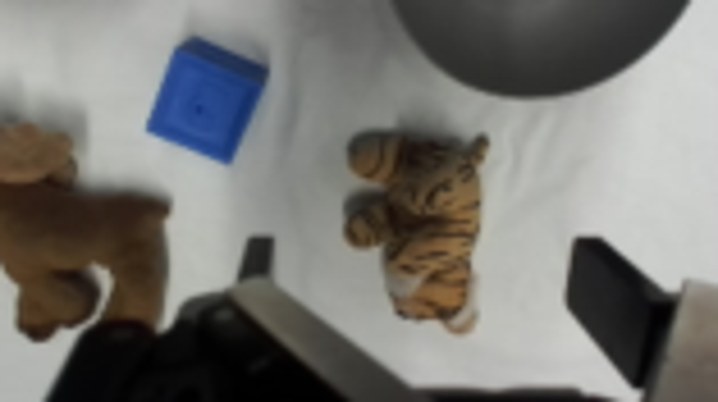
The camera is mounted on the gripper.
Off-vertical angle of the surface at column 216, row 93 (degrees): 89
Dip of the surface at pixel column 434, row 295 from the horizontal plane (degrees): 4
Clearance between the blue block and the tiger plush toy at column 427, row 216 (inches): 3
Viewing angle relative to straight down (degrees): 23
